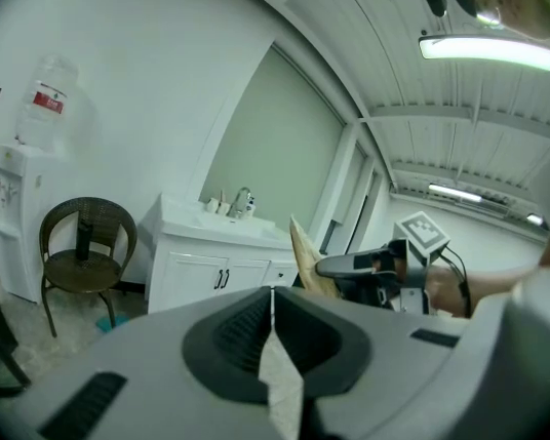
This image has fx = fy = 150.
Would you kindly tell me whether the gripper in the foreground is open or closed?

Mostly closed

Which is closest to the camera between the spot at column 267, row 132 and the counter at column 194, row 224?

counter at column 194, row 224

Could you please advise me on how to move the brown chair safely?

Lift it by its frame with a steady grip, after taking off the dark object resting on its seat.

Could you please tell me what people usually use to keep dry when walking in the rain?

An umbrella or raincoat

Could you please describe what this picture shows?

A wide-angle view from a gripper shows a white-walled room with a sink cabinet under a mirror, a brown chair, a water dispenser and a second gripping device on the right.

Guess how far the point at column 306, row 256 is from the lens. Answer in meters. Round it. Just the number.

0.2

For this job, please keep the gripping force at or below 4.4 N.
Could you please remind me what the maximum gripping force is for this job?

The maximum gripping force is 4.4 N.

